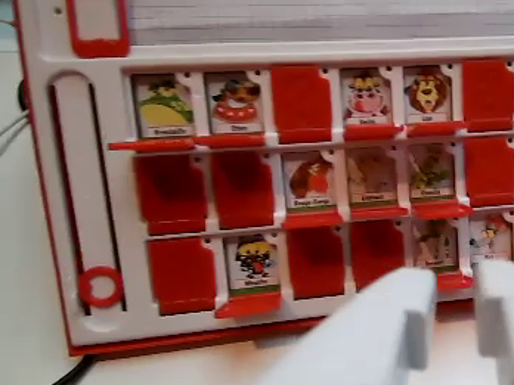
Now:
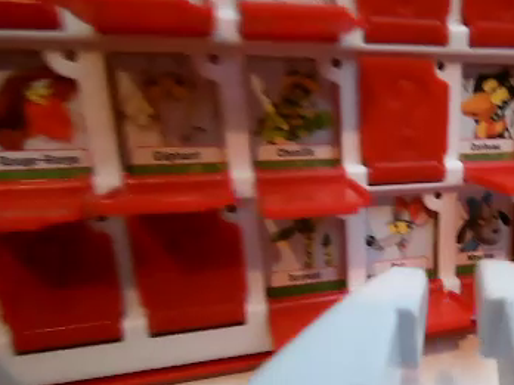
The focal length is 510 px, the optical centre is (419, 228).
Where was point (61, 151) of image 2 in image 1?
[321, 197]
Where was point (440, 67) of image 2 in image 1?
[510, 141]
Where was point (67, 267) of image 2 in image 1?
[322, 254]
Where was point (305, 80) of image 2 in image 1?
[435, 154]
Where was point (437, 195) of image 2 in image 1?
[511, 213]
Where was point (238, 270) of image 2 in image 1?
[400, 258]
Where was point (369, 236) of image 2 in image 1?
[471, 239]
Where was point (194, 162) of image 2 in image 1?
[380, 200]
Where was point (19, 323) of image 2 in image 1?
[296, 283]
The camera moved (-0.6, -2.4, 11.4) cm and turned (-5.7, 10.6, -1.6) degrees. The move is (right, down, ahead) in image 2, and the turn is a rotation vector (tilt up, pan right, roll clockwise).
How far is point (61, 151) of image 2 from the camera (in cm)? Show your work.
Same point in image 1: (321, 197)
Lens distortion: small
With the camera's turn undone = (321, 197) rotated by (5.7, -10.6, 1.6) degrees = (218, 138)
Shift in x = 218 - 61 = 157 px
Pixels from centre = 218 - 419 = -201 px
Depth = (focal length * move right - pixels from centre * move ahead) / shift = (510 * (-0.6) - (-201) * 11.4) / 157 = (-306 - (-2291.4)) / 157 = 1985.4 / 157 = 12.6 cm
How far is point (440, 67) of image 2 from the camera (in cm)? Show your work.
Same point in image 1: (510, 141)
Lens distortion: small
With the camera's turn undone = (510, 141) rotated by (5.7, -10.6, 1.6) degrees = (419, 91)
Shift in y = 91 - 67 = 24 px
Pixels from centre = 91 - 228 = -137 px
Depth = (focal length * move down - pixels from centre * move ahead) / shift = (510 * (-2.4) - (-137) * 11.4) / 24 = (-1224 - (-1561.8)) / 24 = 337.8 / 24 = 14.1 cm
